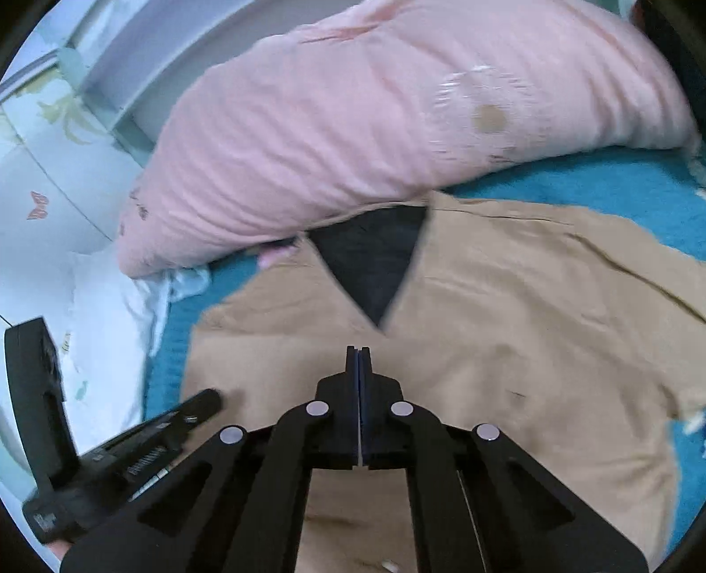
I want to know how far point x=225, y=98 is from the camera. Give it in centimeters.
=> That's 22.6 cm.
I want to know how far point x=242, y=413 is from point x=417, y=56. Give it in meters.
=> I get 0.351 m.
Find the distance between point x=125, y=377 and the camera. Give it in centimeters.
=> About 30.0 cm from the camera.
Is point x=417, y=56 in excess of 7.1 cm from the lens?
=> Yep.
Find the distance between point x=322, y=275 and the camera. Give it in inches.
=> Looks like 10.0 in.
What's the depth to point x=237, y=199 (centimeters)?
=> It's 26.7 cm away.
